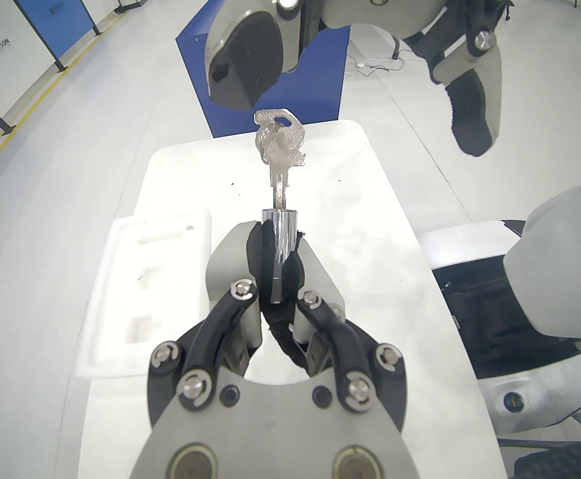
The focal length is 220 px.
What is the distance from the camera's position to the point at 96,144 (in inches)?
67.64

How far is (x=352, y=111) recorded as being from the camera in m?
1.63

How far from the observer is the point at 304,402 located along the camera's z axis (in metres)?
0.06

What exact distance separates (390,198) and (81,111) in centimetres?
301.5

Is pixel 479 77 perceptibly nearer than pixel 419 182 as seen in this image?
Yes

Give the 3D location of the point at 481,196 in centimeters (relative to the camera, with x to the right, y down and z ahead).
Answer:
(116.7, -26.8, 118.5)

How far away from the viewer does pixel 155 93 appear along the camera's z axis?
201.4cm

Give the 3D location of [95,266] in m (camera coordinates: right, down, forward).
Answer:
(-1.012, 0.129, 1.160)

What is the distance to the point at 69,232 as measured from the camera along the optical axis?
1.29 metres

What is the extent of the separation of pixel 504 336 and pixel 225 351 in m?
0.85

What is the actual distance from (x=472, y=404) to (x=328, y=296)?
367 millimetres

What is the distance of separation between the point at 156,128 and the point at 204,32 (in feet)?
5.00

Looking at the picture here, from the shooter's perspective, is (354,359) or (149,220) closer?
(354,359)

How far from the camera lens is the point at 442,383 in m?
0.29

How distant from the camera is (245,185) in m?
0.52

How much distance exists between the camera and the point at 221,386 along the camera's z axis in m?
0.06

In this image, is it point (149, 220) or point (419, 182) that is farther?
point (419, 182)
